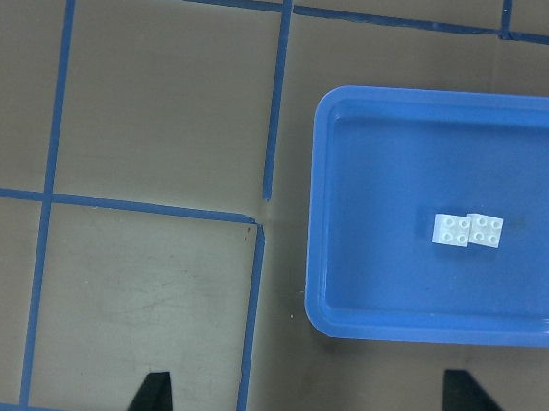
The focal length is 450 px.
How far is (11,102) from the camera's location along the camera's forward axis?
0.50 m

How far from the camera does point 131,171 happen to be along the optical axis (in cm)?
49.8

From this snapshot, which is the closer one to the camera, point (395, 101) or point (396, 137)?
point (395, 101)

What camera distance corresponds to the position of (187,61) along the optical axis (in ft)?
1.65

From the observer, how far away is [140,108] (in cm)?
50.0

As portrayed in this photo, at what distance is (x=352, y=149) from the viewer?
0.50 meters

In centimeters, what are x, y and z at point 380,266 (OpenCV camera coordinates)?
(11.8, 6.9, 49.6)

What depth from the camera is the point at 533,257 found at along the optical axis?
49.7 centimetres

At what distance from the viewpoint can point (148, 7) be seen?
50.3cm

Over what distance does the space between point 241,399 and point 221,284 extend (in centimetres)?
13.2

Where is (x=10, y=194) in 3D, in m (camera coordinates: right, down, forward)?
(-0.295, -0.013, 0.497)

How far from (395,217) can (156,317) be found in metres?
0.29

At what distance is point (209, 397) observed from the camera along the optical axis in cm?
49.2

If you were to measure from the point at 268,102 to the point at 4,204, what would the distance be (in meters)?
0.32

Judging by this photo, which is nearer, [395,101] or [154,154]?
[395,101]

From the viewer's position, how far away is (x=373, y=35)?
504 millimetres

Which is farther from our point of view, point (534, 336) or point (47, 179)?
point (47, 179)

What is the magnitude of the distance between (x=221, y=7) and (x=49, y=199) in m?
0.29

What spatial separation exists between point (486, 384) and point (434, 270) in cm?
14.2

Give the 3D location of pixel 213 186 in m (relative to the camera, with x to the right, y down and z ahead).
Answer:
(-0.068, -0.021, 0.498)

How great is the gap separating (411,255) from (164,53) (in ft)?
1.17
